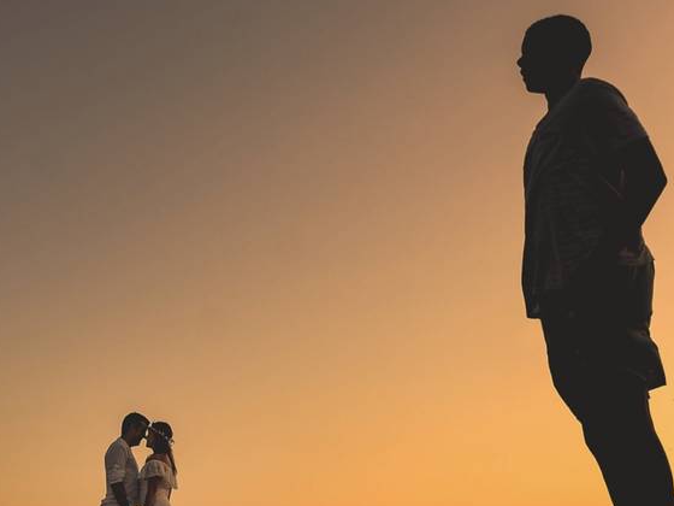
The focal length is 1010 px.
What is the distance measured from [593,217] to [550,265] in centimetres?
31

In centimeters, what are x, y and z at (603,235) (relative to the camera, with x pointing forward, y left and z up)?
(466, -123, 8)

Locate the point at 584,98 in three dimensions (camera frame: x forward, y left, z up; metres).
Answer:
(4.95, -1.21, 0.76)

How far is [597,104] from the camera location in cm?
490

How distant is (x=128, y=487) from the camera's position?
12140 millimetres

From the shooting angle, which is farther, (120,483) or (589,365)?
(120,483)

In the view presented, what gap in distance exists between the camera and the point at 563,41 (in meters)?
5.27

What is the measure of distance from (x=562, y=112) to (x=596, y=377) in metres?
1.32

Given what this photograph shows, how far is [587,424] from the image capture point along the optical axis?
4.76 m

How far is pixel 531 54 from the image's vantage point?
532 centimetres

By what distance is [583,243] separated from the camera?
15.5 ft

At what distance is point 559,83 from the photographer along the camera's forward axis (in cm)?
527

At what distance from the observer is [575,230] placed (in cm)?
478

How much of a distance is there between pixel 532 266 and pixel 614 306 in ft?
1.68

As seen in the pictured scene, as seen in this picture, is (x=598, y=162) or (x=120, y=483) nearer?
(x=598, y=162)

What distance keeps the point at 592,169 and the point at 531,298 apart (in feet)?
2.27

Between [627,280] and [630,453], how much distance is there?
0.79 meters

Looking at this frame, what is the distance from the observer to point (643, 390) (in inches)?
184

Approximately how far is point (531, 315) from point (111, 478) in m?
8.27

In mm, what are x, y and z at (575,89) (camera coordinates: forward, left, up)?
(5020, -1185, 809)

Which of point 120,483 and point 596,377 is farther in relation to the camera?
point 120,483
